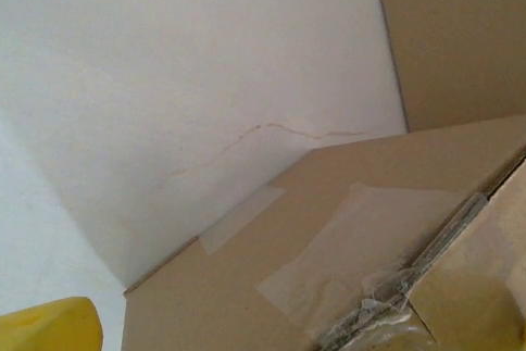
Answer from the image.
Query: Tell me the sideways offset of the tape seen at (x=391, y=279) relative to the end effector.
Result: 16 millimeters to the right
